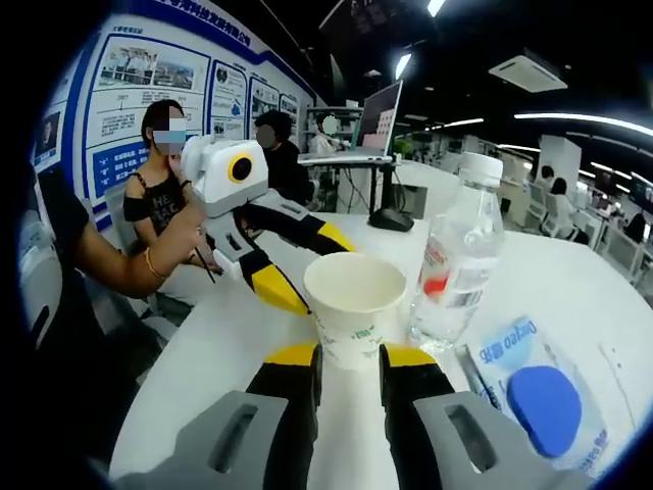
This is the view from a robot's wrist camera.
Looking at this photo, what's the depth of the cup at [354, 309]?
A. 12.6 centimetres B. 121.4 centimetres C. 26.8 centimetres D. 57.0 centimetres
A
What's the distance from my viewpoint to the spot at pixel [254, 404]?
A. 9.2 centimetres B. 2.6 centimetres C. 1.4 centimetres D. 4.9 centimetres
D
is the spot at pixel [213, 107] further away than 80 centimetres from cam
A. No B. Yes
B
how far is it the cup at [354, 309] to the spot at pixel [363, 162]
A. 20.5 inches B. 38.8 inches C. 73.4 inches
A
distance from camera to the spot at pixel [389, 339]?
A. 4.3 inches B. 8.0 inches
B
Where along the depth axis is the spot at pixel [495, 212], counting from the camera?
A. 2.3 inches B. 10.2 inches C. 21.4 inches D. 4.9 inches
D
